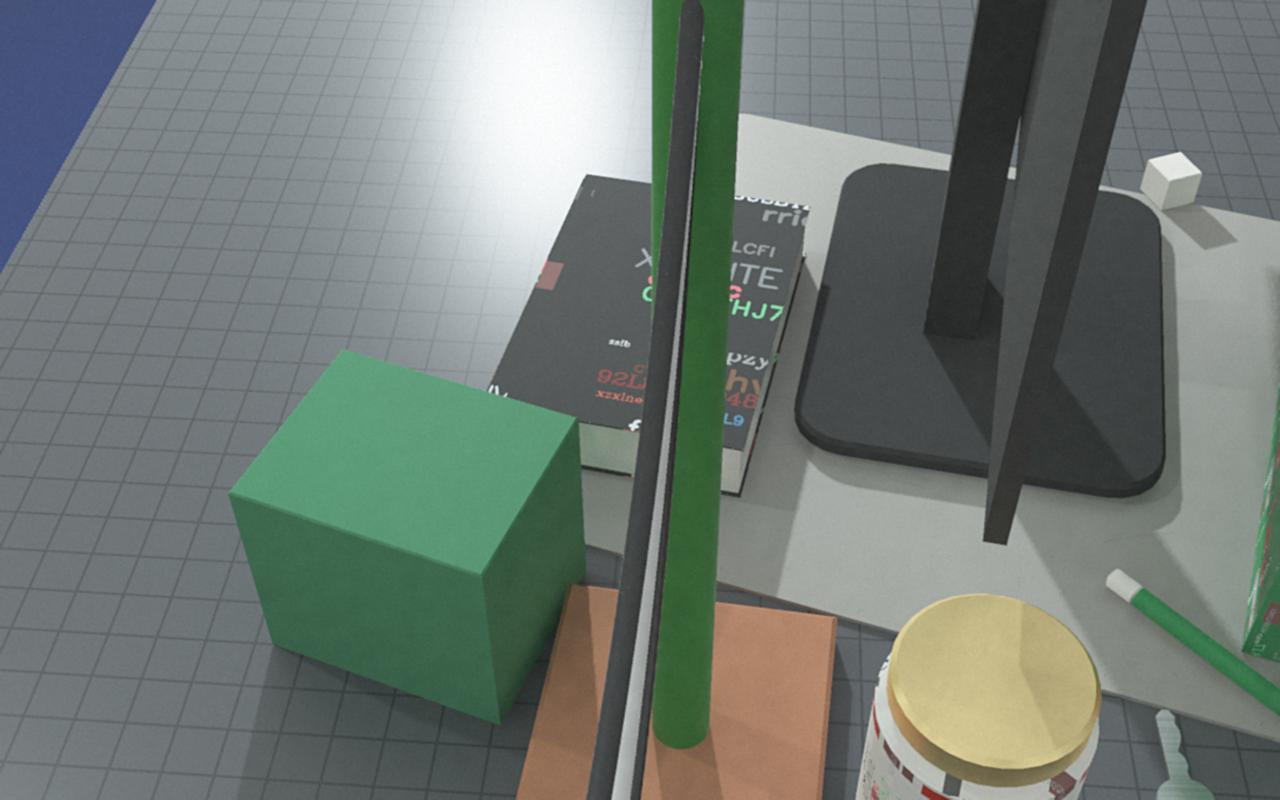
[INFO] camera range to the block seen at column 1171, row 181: 82.0 cm.
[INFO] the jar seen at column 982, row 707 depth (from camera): 48.0 cm.
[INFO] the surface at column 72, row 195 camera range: 85.3 cm.
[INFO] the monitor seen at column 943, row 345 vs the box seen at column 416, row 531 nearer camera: The box.
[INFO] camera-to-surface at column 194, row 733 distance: 60.7 cm.
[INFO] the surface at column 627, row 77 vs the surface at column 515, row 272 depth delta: 12.8 cm.
